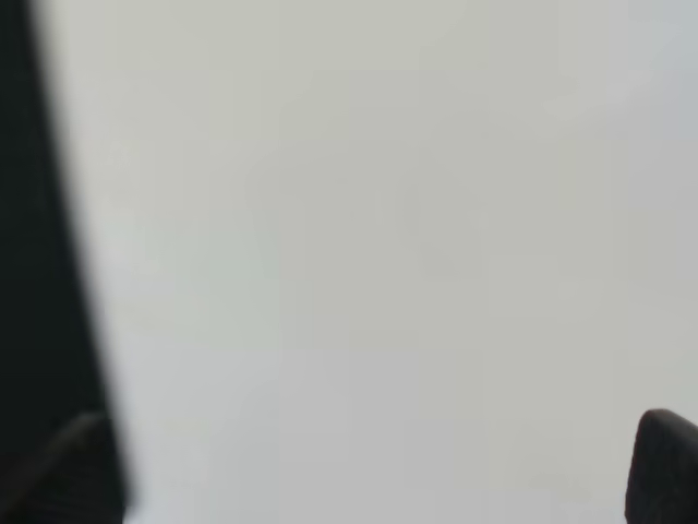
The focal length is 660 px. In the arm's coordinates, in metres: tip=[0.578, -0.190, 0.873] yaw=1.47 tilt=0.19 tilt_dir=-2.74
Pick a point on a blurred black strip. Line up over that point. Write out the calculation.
Blurred black strip: pixel (32, 273)
Where the gripper would land: (379, 255)
Error right in the image ≈ -0.137 m
Error up in the image ≈ -0.010 m
Image right, in the arm's axes = (cos(yaw), sin(yaw)) = (cos(1.47), sin(1.47)) = (0.101, 0.995)
Image up, in the arm's axes = (-sin(yaw), cos(yaw)) = (-0.995, 0.101)
Move = error right × image right + error up × image up = -0.137 × (0.101, 0.995) + (-0.010) × (-0.995, 0.101) = (-0.004, -0.137) m
Goal = tip + move = (0.578, -0.190) + (-0.004, -0.137) = (0.574, -0.327) m
Length of the move = √((-0.004)² + (-0.137)²) = 0.137 m
Lined up before the move (within 0.02 m)? 0.137 ≥ 0.02, so no
